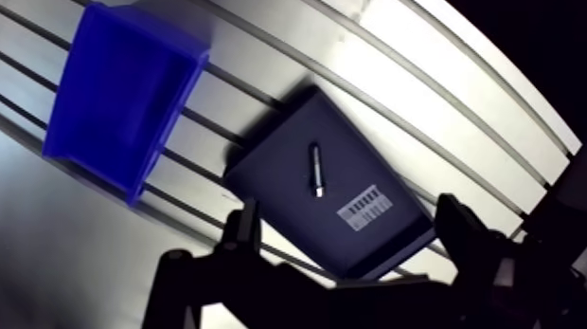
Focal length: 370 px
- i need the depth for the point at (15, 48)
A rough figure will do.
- About 297mm.
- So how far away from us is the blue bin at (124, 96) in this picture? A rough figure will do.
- It's about 327mm away.
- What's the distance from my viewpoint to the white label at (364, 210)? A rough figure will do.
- It's 381mm away.
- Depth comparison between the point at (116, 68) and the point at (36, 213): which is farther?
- The point at (36, 213) is the farther one.
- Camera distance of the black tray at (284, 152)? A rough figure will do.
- Roughly 351mm from the viewpoint.
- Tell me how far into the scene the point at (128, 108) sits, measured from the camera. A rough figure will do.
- It's 333mm away.
